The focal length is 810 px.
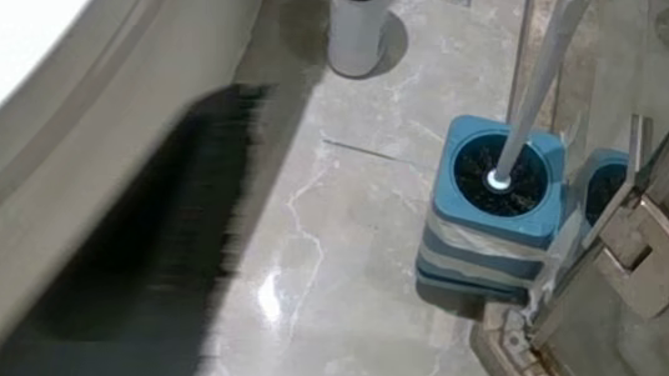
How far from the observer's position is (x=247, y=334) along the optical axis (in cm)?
74.9

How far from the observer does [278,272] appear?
0.779 m

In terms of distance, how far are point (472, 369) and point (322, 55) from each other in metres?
0.381

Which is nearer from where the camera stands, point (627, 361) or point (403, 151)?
point (627, 361)

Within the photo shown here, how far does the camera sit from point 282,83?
88.3 cm

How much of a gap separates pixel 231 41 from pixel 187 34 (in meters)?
0.137

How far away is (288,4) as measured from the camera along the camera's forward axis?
93.9 centimetres

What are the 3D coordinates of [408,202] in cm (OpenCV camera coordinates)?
(7.6, 1.4, 82.4)

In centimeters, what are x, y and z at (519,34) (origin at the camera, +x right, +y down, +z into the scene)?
(22.1, -18.4, 94.2)

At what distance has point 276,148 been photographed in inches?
33.16

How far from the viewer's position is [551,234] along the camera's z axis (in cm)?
60.7

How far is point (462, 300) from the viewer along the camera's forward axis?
77.4 centimetres

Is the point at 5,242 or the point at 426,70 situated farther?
the point at 426,70

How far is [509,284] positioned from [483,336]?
74mm

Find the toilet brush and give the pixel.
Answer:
(562,16)

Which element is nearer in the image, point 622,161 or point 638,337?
point 622,161

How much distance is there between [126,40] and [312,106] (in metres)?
0.397

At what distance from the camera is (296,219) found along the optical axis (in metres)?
0.808
